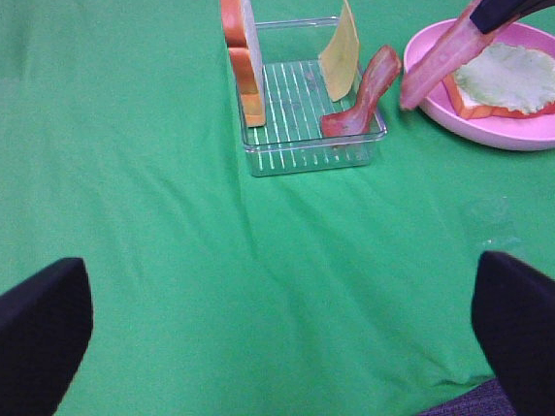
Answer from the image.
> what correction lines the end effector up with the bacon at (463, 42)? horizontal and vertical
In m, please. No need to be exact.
right: 0.17 m; up: 0.02 m
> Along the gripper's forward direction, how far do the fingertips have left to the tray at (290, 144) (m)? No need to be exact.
0.31 m
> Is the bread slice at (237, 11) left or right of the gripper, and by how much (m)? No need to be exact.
left: 0.03 m
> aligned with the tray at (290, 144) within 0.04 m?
no
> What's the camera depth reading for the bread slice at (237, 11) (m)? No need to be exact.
0.41 m
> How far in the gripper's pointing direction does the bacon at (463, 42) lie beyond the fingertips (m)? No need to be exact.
0.34 m
